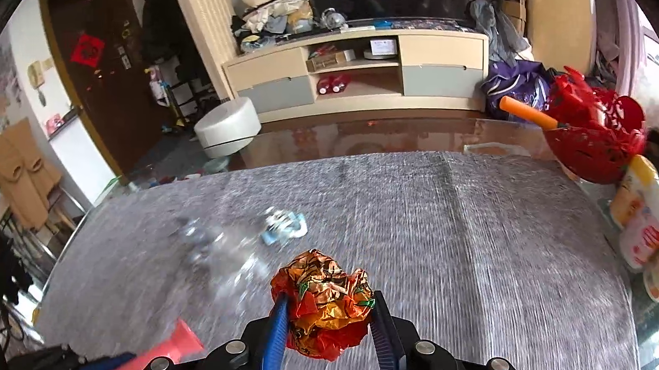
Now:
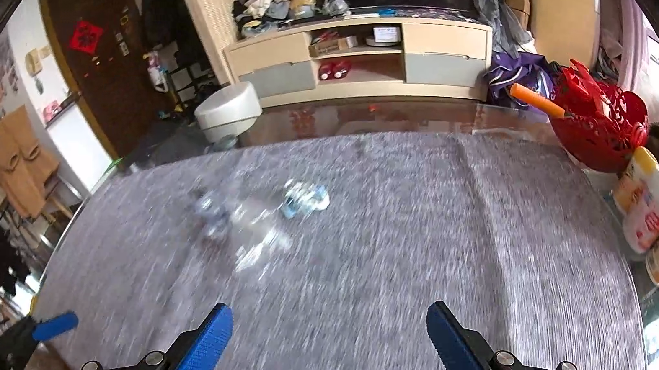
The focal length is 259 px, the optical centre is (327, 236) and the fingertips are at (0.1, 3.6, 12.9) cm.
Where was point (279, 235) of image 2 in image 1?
[258, 263]
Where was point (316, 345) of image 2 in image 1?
out of view
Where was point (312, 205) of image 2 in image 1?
[290, 233]
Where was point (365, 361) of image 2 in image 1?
out of view
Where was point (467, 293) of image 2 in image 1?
[441, 323]
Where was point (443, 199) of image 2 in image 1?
[423, 224]
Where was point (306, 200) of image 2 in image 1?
[284, 228]
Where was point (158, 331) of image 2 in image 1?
[147, 351]
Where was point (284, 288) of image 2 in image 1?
[261, 315]
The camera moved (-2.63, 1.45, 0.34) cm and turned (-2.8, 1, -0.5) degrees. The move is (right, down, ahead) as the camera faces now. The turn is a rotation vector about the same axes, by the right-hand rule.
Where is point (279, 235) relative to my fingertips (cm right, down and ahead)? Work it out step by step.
Same point in image 1: (258, 263)
Lens distortion: small
Without the rotation = (258, 263) rotated by (2.8, -1, 0.5) degrees = (253, 250)
Parallax in x = 253 − 279 = -26 px
Pixels from centre = 253 − 327 = -74 px
Depth = (focal length × move right − pixels from centre × move ahead) ÷ parallax = (259 × (-2.63) − (-74) × 0.34) ÷ (-26) = (-681.17 − (-25.16)) ÷ (-26) = -656.01 ÷ (-26) = 25.2 cm
Right of the camera = (x − centre x) × depth ÷ focal length = (279 − 327) × 25.2 ÷ 259 = -4.7 cm
Down from the camera = (y − centre y) × depth ÷ focal length = (235 − 236) × 25.2 ÷ 259 = -0.1 cm
From the fingertips = (right, down, depth) − fingertips = (-4.7, -0.1, 25.2) − (0.1, 3.6, 12.9) = (-4.8, -3.7, 12.3) cm
If I closed now, would that point be between the fingertips? no
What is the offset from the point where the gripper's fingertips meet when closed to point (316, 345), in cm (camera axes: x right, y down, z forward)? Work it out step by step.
Same point in image 1: out of view, so can't triangulate
Estimated depth ≈ 18.0 cm
Right of the camera ≈ -0.8 cm
Down from the camera ≈ 8.1 cm
From the fingertips = (right, down, depth) − fingertips = (-0.8, 8.1, 18.0) − (0.1, 3.6, 12.9) = (-0.9, 4.5, 5.1) cm
If I closed now, would that point be between the fingertips? no
